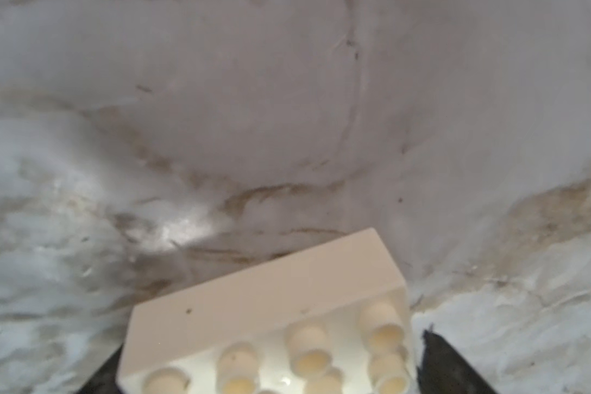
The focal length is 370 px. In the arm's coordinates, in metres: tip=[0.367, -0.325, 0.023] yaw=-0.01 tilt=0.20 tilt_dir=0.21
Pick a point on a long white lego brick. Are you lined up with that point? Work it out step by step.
Long white lego brick: pixel (265, 333)
Where the gripper would land: (278, 323)
Offset right in the picture ≈ -0.007 m
Offset up in the picture ≈ 0.024 m (measured parallel to the ground, though from here the point appears below the landing spot)
Picture right, in the arm's axes = (cos(yaw), sin(yaw)) = (cos(-0.01), sin(-0.01)) = (1.000, -0.010)
Picture up, in the arm's axes = (-sin(yaw), cos(yaw)) = (0.010, 1.000)
Move = offset right × picture right + offset up × picture up = -0.007 × (1.000, -0.010) + 0.024 × (0.010, 1.000) = (-0.007, 0.024) m
Target = tip + move = (0.367, -0.325) + (-0.007, 0.024) = (0.360, -0.301) m
Length of the move = √((-0.007)² + 0.024²) = 0.025 m
Lined up (within 0.02 m)? 0.025 ≥ 0.02, so no
